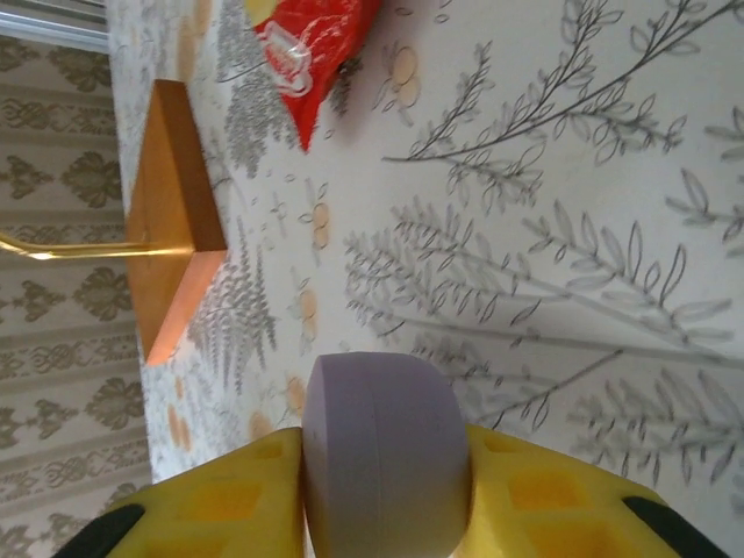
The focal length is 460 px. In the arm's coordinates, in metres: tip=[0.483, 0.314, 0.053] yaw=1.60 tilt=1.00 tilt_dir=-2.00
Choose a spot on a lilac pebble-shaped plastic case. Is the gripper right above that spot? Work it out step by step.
Lilac pebble-shaped plastic case: at (384, 424)
Where the gripper would land: (486, 415)
Error right in the image ≈ 0.013 m, ignoring height (the point only appears left of the landing spot because of the viewpoint)
Error up in the image ≈ 0.012 m
Image right, in the arm's axes = (cos(yaw), sin(yaw)) = (cos(1.60), sin(1.60)) = (-0.029, 1.000)
Image up, in the arm's axes = (-sin(yaw), cos(yaw)) = (-1.000, -0.029)
Move = error right · image right + error up · image up = 0.013 · (-0.029, 1.000) + 0.012 · (-1.000, -0.029) = (-0.012, 0.013) m
New position = tip + move = (0.483, 0.314) + (-0.012, 0.013) = (0.471, 0.327) m
Length of the move = √((-0.012)² + 0.013²) = 0.018 m
Lined up (within 0.02 m)? 0.018 < 0.02, so yes
